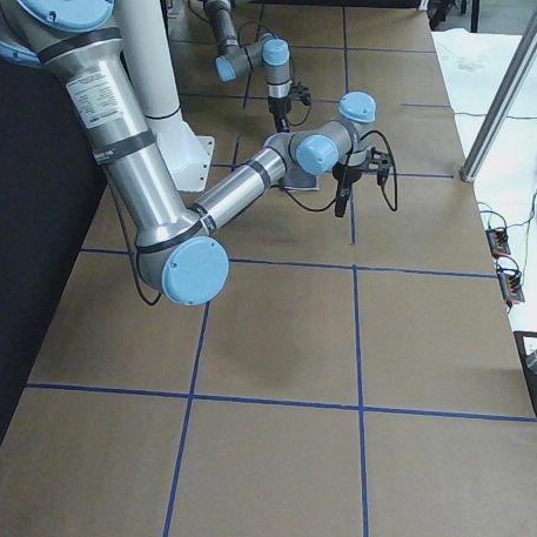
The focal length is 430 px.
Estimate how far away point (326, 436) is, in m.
0.97
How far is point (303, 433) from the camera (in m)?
0.97
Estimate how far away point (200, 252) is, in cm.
68.7
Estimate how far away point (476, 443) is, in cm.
96.0
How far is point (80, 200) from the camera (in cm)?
144.0
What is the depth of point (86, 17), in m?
0.53
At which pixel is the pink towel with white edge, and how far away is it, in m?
(295, 178), 1.428 m
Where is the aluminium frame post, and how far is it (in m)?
(474, 161), 1.378 m
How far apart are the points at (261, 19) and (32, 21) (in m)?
1.80
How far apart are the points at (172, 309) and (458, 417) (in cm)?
75.0
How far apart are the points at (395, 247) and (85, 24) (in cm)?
97.8
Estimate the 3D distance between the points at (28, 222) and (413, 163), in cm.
120.4
